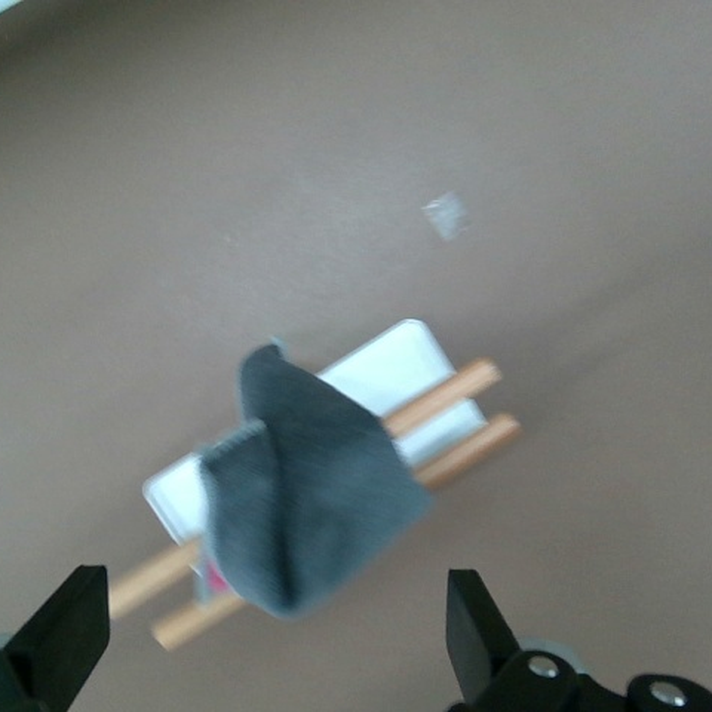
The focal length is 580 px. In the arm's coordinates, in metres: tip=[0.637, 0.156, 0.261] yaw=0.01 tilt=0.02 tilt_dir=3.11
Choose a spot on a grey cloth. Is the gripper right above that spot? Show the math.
Grey cloth: at (313, 490)
Spot straight below the gripper: (299, 468)
Offset right in the image ≈ 0.007 m
Offset up in the image ≈ -0.010 m
Image right, in the arm's axes = (cos(yaw), sin(yaw)) = (cos(0.01), sin(0.01)) = (1.000, 0.010)
Image up, in the arm's axes = (-sin(yaw), cos(yaw)) = (-0.010, 1.000)
Move = offset right · image right + offset up · image up = 0.007 · (1.000, 0.010) + (-0.010) · (-0.010, 1.000) = (0.007, -0.010) m
New position = tip + move = (0.637, 0.156) + (0.007, -0.010) = (0.644, 0.146) m
Length of the move = √(0.007² + (-0.010)²) = 0.012 m
Lined up (within 0.02 m)? 0.012 < 0.02, so yes
